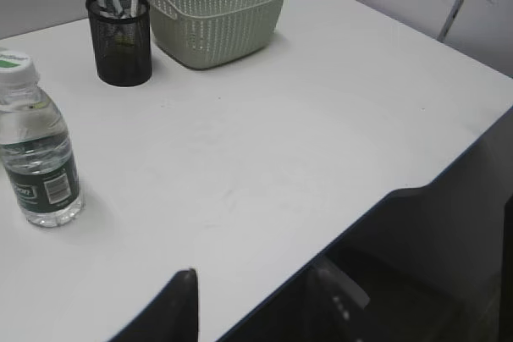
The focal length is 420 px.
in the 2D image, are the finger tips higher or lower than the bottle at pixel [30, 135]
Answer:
lower
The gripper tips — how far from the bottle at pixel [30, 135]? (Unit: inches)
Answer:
roughly 11.4 inches
